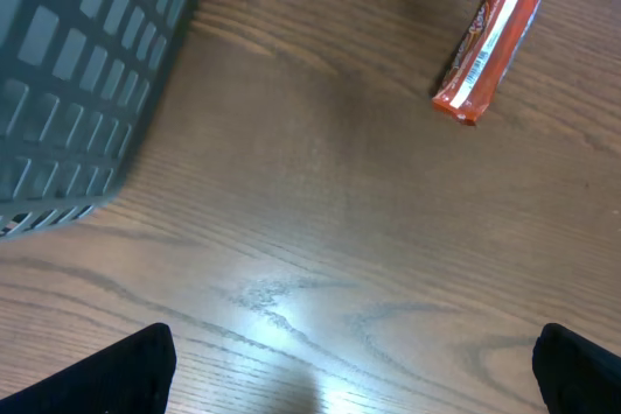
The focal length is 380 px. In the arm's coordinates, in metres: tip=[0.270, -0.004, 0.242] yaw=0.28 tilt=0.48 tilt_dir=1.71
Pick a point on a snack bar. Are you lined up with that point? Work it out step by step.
Snack bar: at (485, 58)
Where the gripper would land: (330, 251)
Offset right in the image ≈ 0.130 m
Offset up in the image ≈ 0.171 m
Image right, in the arm's axes = (cos(yaw), sin(yaw)) = (cos(0.28), sin(0.28)) = (0.961, 0.276)
Image up, in the arm's axes = (-sin(yaw), cos(yaw)) = (-0.276, 0.961)
Move = offset right × image right + offset up × image up = 0.130 × (0.961, 0.276) + 0.171 × (-0.276, 0.961) = (0.078, 0.200) m
Goal = tip + move = (0.270, -0.004) + (0.078, 0.200) = (0.348, 0.196) m
Distance to move = √(0.078² + 0.200²) = 0.215 m
Lined up (within 0.02 m)? 0.215 ≥ 0.02, so no
